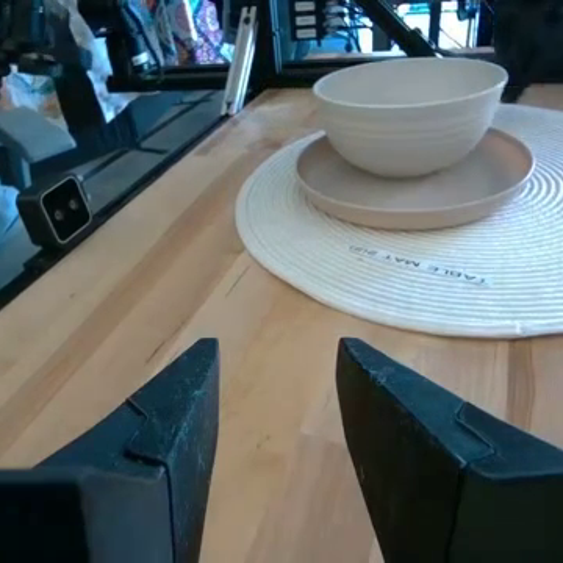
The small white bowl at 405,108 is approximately 128 mm in width.
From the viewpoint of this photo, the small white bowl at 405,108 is 346 mm away.
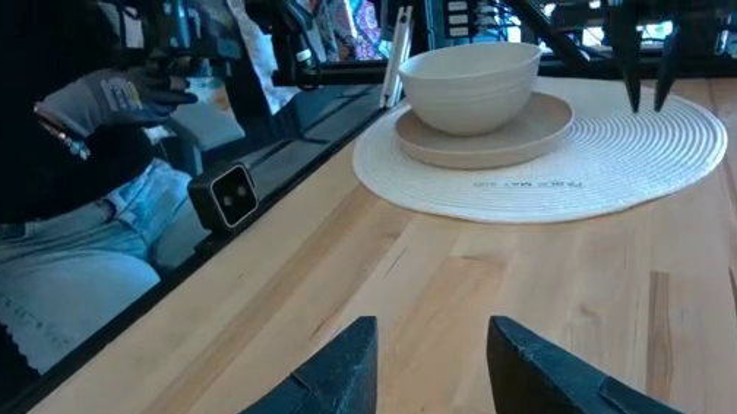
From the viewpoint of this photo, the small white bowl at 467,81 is 431 mm away.
